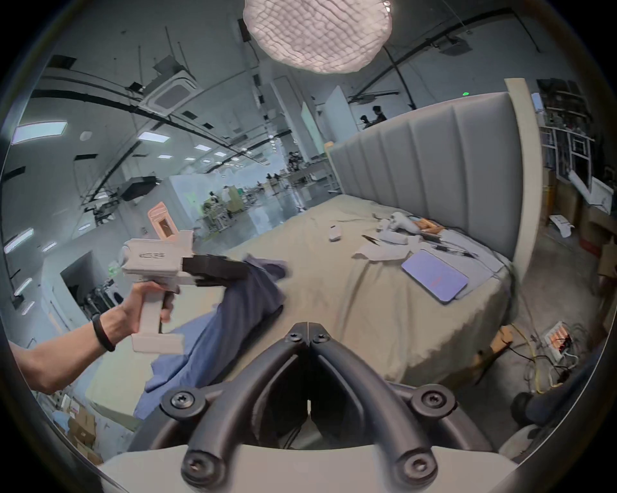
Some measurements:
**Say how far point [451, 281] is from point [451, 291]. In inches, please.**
1.1 in.

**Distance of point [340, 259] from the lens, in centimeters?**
57.1 cm.

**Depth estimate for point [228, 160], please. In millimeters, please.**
6520 mm.

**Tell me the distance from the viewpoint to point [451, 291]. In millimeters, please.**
289 mm.

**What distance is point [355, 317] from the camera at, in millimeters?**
361 mm.

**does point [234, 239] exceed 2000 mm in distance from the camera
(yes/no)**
Yes.

